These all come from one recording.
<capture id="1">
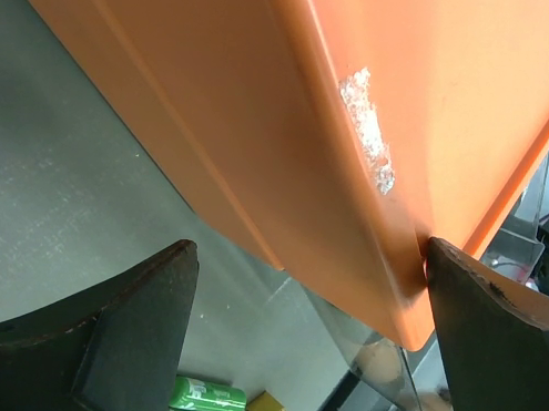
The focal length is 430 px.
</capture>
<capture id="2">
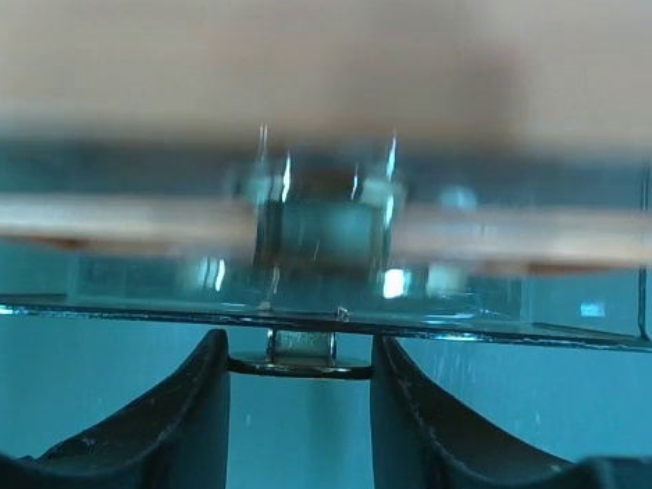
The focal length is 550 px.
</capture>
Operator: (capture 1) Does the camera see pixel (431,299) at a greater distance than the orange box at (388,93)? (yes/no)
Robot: yes
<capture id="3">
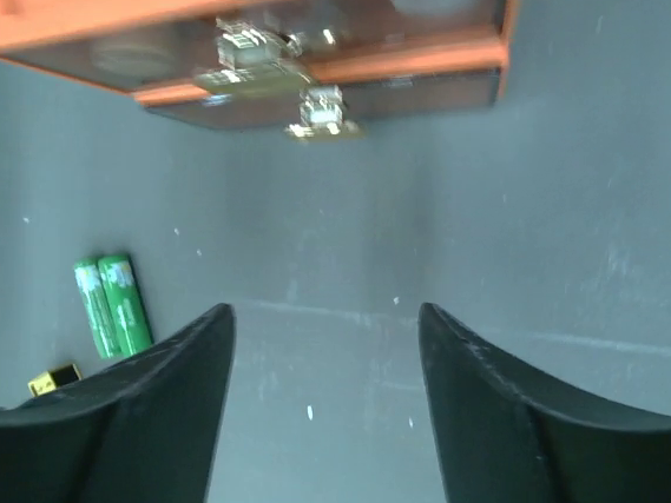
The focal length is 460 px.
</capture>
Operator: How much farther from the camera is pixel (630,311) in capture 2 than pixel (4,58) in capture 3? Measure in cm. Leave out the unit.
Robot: 4.3
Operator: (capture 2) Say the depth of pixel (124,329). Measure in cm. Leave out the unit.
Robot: 18.3
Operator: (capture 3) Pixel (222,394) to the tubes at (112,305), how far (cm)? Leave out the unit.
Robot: 20.1
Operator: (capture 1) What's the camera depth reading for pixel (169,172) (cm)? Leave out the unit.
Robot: 21.4
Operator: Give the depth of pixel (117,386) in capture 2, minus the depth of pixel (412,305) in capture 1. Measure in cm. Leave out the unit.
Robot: 4.2
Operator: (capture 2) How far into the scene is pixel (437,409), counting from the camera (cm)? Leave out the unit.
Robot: 9.2
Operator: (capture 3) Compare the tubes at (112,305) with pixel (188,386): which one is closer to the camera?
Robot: pixel (188,386)
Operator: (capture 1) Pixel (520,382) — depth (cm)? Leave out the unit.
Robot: 7.7
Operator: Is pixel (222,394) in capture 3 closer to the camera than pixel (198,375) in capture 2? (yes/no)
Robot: no
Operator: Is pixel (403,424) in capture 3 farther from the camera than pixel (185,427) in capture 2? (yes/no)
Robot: yes
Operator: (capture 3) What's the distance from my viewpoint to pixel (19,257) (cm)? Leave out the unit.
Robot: 34.4
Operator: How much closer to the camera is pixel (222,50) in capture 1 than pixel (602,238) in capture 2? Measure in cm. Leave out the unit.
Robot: 2.7
